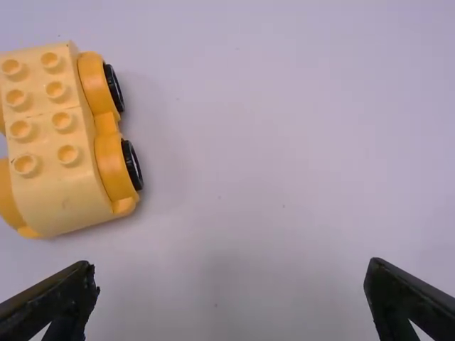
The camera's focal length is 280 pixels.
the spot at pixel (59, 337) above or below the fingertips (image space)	Below.
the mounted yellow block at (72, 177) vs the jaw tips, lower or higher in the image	Higher.
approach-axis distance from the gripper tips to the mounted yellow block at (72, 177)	3.0 centimeters.
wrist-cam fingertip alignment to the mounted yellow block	6.4 centimeters to the left; 2.2 centimeters up.
